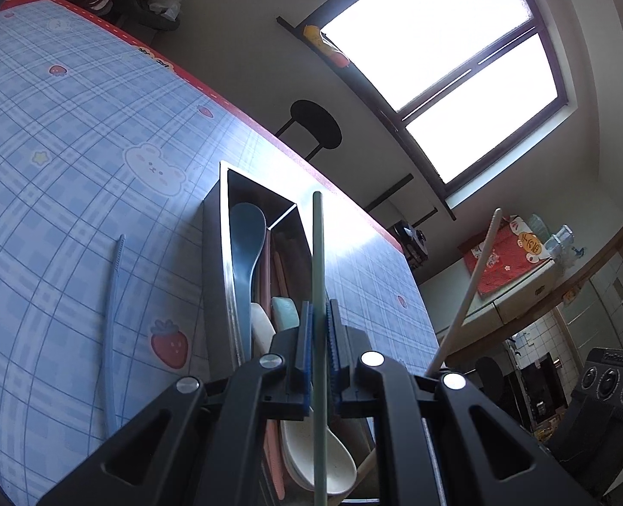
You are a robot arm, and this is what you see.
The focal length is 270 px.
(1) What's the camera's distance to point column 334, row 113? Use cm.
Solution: 108.0
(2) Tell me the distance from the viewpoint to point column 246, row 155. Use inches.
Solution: 13.1
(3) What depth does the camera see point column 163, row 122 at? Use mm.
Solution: 231
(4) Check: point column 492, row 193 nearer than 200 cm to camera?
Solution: yes
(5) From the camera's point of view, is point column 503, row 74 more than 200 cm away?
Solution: no
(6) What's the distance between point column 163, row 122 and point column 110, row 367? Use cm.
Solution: 24.9
